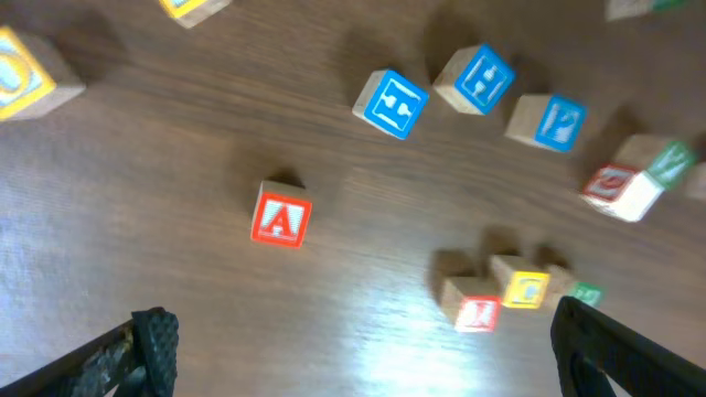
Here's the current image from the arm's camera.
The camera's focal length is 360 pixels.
how far is the block at <281, 216> off the gripper centerline, left or right, in mm? Answer in JSON. Use signs: + is right.

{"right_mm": -41}

How much approach distance remains between the fingertips and the block at <281, 216>, in mm? Answer in JSON.

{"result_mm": 113}

